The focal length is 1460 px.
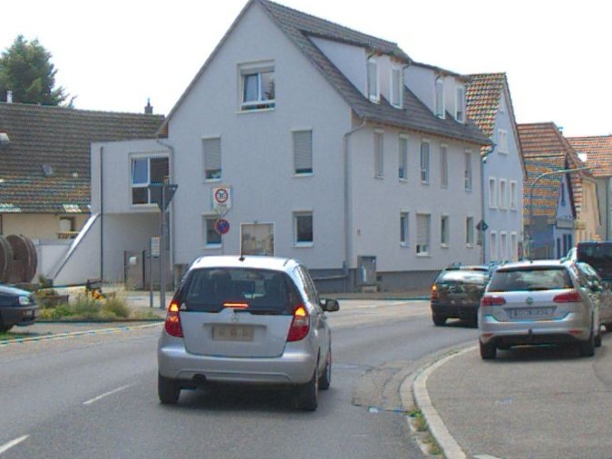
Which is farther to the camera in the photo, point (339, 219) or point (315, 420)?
point (339, 219)

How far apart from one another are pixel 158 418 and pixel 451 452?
3.51 m

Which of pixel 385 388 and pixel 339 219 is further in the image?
pixel 339 219

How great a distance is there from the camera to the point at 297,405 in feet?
52.7

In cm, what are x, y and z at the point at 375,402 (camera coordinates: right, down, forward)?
(80, 190, 1699)

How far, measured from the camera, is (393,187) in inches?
2384

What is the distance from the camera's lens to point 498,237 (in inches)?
2936

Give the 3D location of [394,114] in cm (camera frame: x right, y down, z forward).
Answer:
(358, -443, 6009)

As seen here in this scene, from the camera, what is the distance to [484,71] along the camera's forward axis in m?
75.5

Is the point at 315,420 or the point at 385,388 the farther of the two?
the point at 385,388

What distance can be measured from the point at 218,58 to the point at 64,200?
21.2 m

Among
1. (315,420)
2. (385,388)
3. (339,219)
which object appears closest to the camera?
(315,420)

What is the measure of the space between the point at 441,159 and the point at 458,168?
1.73m

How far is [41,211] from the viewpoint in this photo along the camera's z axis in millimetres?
77509

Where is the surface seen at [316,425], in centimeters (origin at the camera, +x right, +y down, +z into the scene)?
(10, 182, 1429)

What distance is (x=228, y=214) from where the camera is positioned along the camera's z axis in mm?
59648

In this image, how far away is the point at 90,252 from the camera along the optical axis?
2751 inches

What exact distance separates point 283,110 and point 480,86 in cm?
1941

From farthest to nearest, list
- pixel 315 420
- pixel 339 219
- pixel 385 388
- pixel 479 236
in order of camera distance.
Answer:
pixel 479 236
pixel 339 219
pixel 385 388
pixel 315 420

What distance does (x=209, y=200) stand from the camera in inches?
2257

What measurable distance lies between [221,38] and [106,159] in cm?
1294

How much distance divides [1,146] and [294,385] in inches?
2585

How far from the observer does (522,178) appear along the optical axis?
78.8 m
